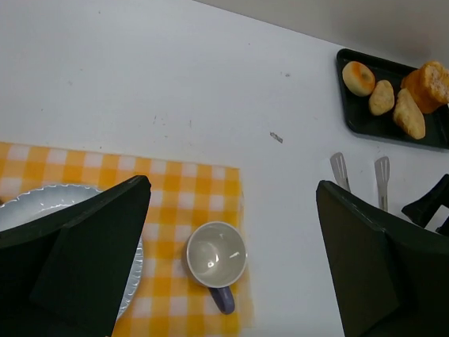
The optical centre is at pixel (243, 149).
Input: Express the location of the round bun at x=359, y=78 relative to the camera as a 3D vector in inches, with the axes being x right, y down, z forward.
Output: 10.4, -6.4, 28.0
